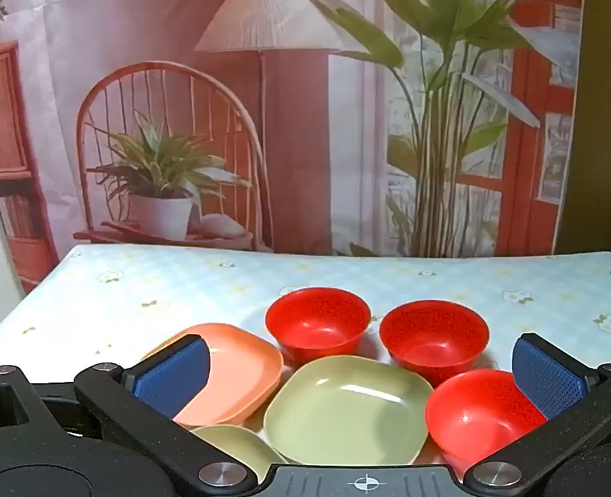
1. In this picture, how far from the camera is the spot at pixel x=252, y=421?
about 44.6 cm
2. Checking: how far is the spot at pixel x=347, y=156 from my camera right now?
about 75.7 cm
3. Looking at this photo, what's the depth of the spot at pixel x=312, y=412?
about 44.9 cm
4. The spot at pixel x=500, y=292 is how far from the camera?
about 62.4 cm
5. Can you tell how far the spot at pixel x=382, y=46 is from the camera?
about 66.1 cm
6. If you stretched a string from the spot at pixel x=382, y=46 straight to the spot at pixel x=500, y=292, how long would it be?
about 41.0 cm
